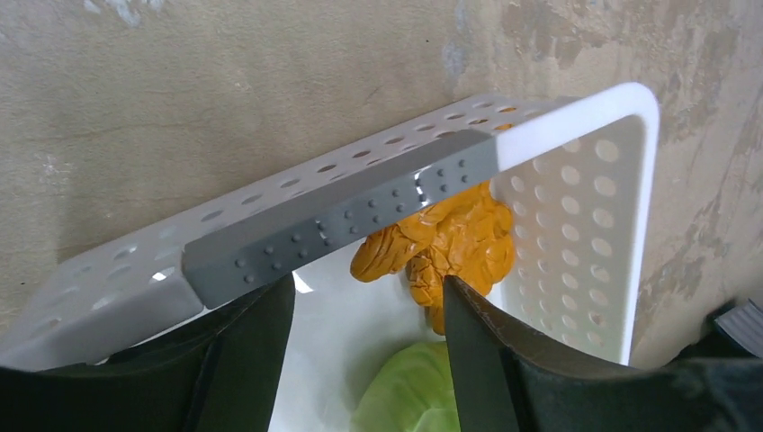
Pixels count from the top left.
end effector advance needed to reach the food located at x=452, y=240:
4 centimeters.
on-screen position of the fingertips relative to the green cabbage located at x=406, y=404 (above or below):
Above.
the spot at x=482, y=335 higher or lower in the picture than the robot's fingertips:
Lower.
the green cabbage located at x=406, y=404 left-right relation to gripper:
Right.
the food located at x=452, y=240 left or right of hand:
Right.
